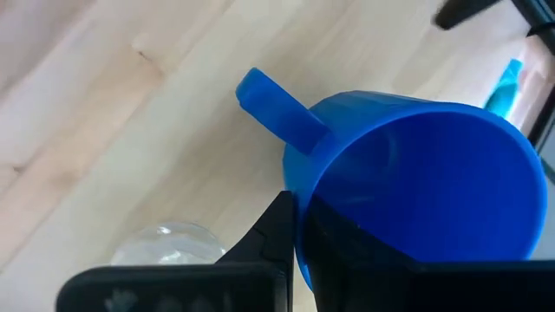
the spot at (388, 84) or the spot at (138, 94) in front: The spot at (388, 84).
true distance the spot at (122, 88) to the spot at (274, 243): 279 millimetres.
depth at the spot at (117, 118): 282 millimetres.
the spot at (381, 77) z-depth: 203 millimetres.
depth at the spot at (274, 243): 66 millimetres.
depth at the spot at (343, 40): 192 millimetres.
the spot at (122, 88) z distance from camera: 282 millimetres.
